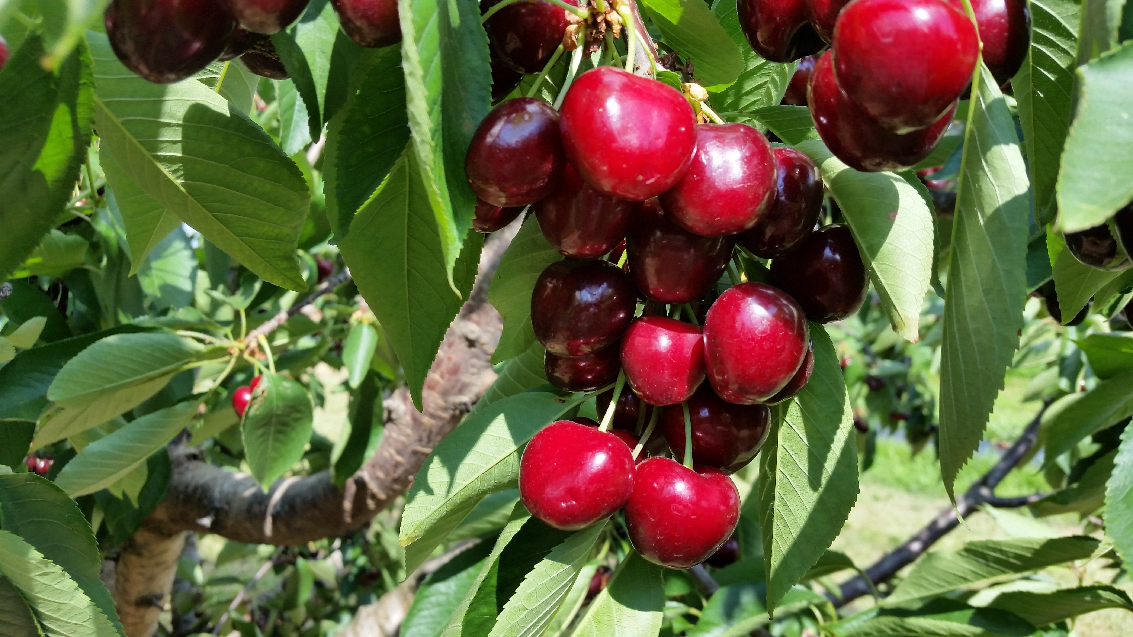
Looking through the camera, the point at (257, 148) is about 0.205 meters away.
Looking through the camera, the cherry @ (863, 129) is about 0.180 meters away.
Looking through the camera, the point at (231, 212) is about 0.211 meters away.
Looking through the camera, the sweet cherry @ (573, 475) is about 0.217 meters away.
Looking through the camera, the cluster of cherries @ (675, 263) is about 0.212 meters away.
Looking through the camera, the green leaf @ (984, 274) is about 0.185 meters away.
